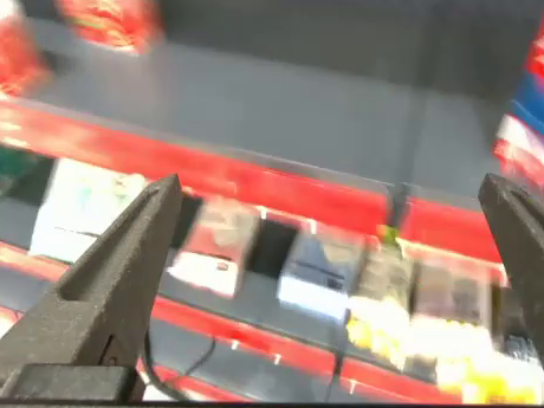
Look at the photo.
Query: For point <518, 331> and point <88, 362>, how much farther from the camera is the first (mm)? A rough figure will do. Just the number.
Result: 422
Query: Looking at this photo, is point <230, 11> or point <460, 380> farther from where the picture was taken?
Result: point <460, 380>
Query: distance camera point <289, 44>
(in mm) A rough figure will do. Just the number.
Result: 405
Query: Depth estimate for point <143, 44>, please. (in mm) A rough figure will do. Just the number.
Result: 417
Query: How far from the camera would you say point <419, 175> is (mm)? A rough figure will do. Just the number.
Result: 284
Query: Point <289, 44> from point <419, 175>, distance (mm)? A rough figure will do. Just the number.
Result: 211
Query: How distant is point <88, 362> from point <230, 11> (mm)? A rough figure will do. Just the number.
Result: 449
